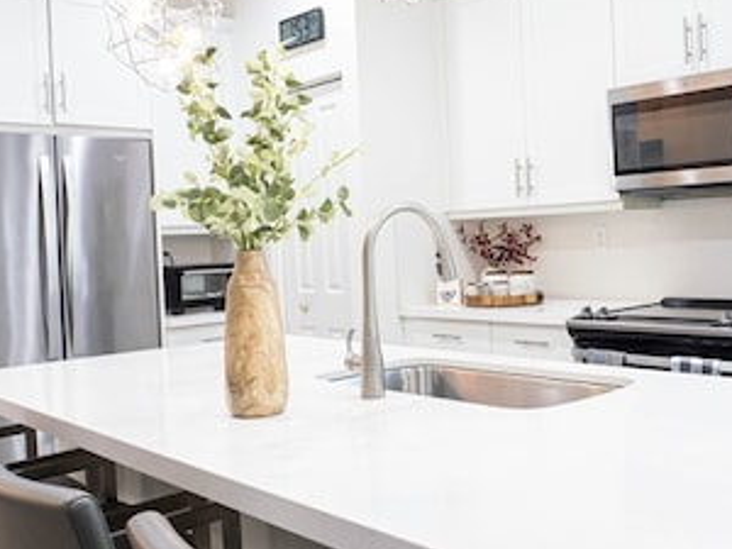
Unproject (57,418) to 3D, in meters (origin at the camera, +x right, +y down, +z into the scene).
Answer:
(-0.60, 0.28, 1.76)

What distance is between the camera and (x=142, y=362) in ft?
8.24

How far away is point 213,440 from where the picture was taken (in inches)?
58.8

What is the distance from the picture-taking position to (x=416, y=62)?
4.11 meters

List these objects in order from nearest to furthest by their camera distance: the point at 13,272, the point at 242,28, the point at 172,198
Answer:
the point at 172,198, the point at 13,272, the point at 242,28

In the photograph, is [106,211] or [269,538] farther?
[106,211]

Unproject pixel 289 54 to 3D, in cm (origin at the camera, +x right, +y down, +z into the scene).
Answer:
(-37, -111, 431)

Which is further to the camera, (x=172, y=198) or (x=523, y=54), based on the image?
(x=523, y=54)

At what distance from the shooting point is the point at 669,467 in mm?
1117

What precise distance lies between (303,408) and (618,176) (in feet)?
6.74

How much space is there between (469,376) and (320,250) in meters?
2.23

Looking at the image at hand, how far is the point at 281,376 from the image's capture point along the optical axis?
1.68 meters

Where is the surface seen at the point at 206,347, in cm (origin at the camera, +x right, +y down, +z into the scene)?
(-49, 23, 275)

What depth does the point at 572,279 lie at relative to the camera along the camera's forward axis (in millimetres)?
3993

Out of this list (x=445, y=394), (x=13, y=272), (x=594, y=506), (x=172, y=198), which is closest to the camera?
(x=594, y=506)

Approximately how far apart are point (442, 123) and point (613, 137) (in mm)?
1074

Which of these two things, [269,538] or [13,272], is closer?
[269,538]

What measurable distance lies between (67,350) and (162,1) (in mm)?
1756

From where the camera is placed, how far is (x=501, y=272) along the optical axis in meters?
4.14

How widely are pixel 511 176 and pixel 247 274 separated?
7.80ft

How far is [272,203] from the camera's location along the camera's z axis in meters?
1.65

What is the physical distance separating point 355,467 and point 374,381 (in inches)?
20.9

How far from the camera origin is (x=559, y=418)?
144 cm
